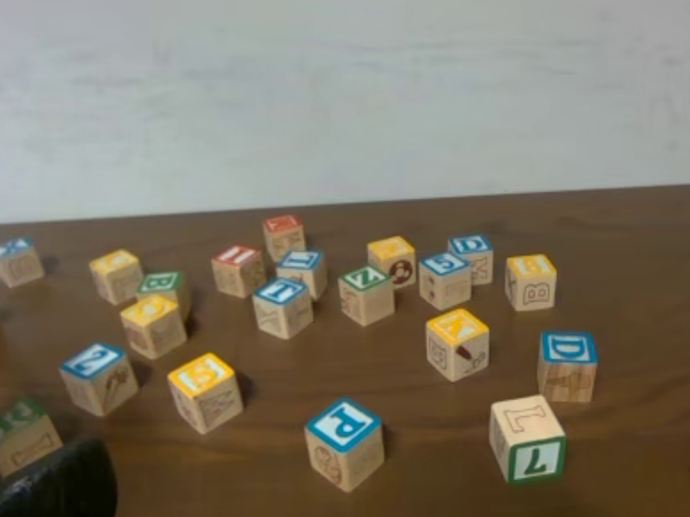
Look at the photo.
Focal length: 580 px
Question: Which direction should the gripper move sideways to give the cube near (525,432) a wide berth?
Answer: Left.

Question: In the photo, does the block near (344,430) lie right or left of the cube near (525,432)?
Answer: Left.

Question: If we drive the gripper forward 200 mm, do the fingertips stop short of the point where they'd be even with the block near (344,430)? (Y/N)
Answer: N.

Question: If we drive the gripper forward 300 mm, do the fingertips go past the point where they'd be even with the cube near (525,432)? (Y/N)
Answer: Y.

